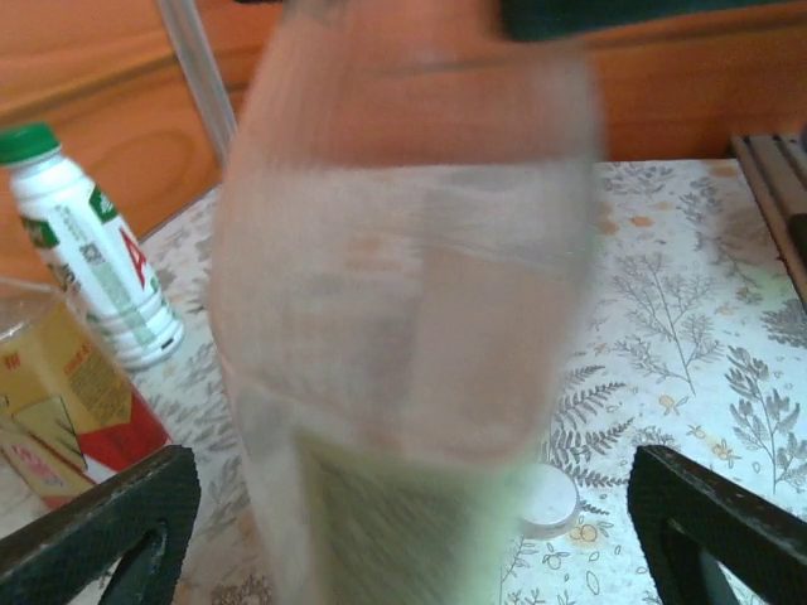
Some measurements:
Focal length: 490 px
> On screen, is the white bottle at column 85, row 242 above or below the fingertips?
above
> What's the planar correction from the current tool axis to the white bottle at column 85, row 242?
239 millimetres left, then 48 millimetres down
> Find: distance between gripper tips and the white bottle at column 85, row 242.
361 millimetres
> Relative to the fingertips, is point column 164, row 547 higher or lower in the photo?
lower
